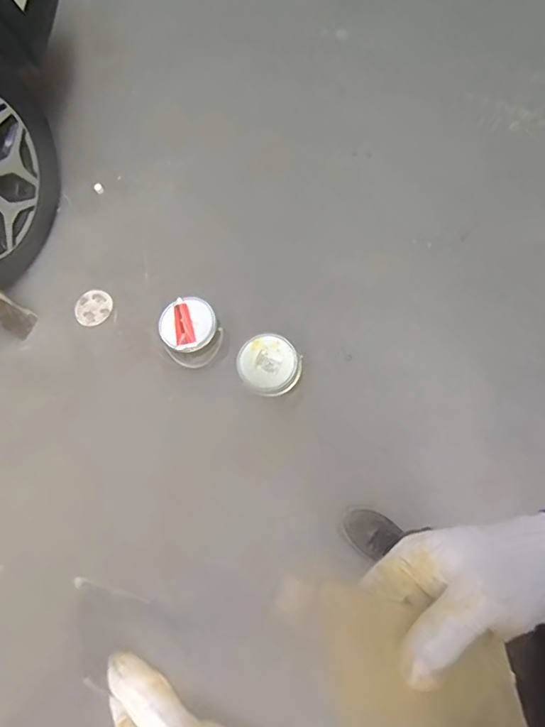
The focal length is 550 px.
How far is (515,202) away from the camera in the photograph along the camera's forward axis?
5.405 feet

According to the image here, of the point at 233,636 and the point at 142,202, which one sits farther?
the point at 142,202

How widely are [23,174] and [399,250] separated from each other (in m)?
1.188

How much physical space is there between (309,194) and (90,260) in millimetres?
758

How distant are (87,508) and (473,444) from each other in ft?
3.936

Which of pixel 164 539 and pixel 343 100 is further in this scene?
pixel 343 100

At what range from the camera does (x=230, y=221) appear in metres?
2.063

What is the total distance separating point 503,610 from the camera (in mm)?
312

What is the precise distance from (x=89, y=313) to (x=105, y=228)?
12.26 inches

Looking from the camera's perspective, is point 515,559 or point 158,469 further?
point 158,469

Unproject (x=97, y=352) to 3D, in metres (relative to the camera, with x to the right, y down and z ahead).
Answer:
(-0.544, -0.034, 1.715)

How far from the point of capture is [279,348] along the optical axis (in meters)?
1.405

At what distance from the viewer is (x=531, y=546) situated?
0.324 m

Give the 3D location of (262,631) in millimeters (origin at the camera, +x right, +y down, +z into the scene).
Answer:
(-30, 786, 1617)

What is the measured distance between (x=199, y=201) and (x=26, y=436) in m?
1.035

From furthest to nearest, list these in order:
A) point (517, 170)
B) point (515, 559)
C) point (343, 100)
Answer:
point (343, 100) > point (517, 170) > point (515, 559)

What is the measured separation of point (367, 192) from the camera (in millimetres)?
1792

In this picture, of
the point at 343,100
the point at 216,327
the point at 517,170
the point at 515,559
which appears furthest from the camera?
the point at 343,100

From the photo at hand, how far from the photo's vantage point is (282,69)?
2.028m

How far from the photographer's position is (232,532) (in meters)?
1.652

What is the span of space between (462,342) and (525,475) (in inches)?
17.37

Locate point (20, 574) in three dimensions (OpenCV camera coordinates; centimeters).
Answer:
(-71.5, 59.8, 156.7)

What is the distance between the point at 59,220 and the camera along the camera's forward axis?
1.888 metres
